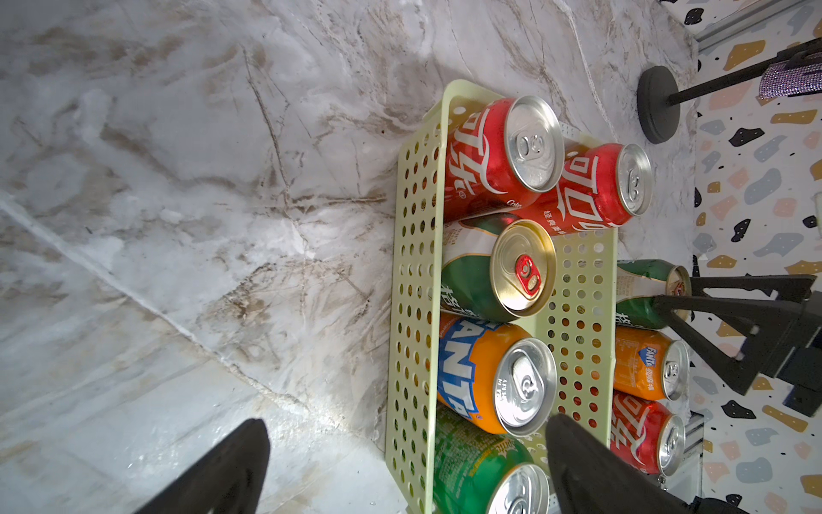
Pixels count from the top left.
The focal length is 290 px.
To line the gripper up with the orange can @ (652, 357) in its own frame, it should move 228 mm right and 102 mm down.
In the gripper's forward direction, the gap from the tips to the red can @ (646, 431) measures 114 mm.
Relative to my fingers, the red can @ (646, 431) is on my right.
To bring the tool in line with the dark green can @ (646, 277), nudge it right.
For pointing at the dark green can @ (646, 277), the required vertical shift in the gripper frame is down.
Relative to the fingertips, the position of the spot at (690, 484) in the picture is lower.
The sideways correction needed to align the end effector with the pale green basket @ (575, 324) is 176 mm right.
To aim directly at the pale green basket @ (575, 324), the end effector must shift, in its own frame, down.
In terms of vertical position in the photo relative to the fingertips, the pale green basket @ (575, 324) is further up.
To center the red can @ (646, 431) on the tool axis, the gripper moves 225 mm right and 160 mm down.
